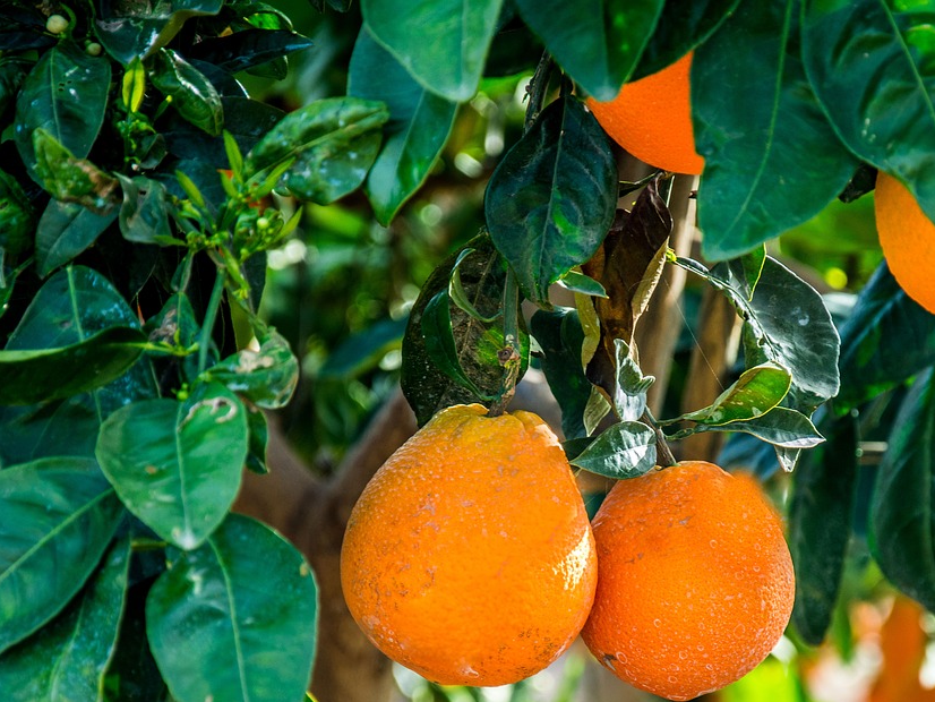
Could you estimate how far the orange fruit cluster is from the camera? Use millimetres. Just the number.
529

Camera distance of the spot at (9, 555)? Use millimetres. Just the number.
461

How much farther from the viewer is the spot at (903, 227) than the spot at (481, 10)? Use millimetres. Just the number.
70

